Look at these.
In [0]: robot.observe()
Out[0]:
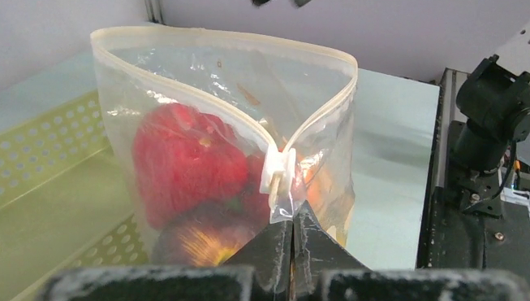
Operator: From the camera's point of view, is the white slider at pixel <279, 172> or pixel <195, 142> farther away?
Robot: It would be pixel <195, 142>.
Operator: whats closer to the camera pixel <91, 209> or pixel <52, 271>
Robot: pixel <52, 271>
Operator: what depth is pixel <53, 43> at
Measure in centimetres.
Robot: Maybe 71.1 cm.
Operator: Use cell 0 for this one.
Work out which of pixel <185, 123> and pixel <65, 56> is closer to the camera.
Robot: Pixel <185, 123>, it seems.
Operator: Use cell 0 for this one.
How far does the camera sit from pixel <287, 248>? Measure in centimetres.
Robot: Approximately 9.4 cm.
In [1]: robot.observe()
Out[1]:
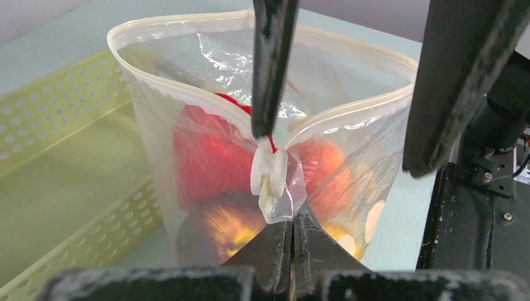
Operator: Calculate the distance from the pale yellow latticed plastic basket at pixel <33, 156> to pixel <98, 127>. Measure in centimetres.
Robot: Best guess: 8.0 cm.
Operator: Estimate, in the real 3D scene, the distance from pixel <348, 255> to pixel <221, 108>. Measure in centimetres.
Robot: Looks like 7.9 cm.
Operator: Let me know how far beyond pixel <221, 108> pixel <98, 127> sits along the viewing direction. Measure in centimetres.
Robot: Something like 34.3 cm.
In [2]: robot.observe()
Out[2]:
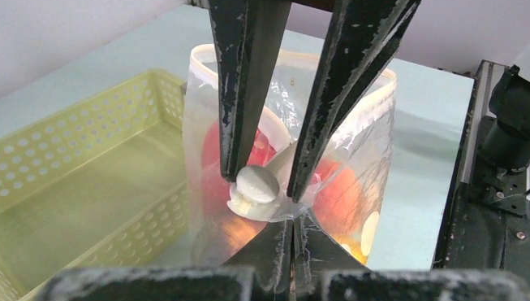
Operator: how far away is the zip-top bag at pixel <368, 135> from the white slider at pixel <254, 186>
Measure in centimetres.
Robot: Roughly 7.3 cm.
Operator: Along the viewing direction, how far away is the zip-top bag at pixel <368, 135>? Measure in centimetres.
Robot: It's 16.3 cm away.
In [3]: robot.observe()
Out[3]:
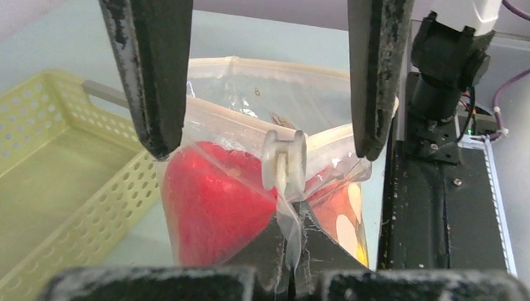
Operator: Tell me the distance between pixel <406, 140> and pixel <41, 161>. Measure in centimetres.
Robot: My estimate is 47.3 cm.
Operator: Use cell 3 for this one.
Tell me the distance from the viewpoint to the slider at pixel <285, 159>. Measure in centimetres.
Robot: About 11.0 cm.
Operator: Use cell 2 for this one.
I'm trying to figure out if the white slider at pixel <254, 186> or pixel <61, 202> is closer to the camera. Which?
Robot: The white slider at pixel <254, 186> is nearer the lens.
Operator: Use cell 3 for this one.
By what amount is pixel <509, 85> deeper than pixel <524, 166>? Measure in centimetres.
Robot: The gap is 12.4 cm.
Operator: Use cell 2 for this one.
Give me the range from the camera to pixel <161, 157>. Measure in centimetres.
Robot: It's 50.0 cm away.
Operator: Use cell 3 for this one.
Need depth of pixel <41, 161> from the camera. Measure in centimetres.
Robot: Depth: 46.3 cm.
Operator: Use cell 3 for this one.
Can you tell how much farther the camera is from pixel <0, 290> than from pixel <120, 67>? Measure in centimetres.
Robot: Just about 19.2 cm.
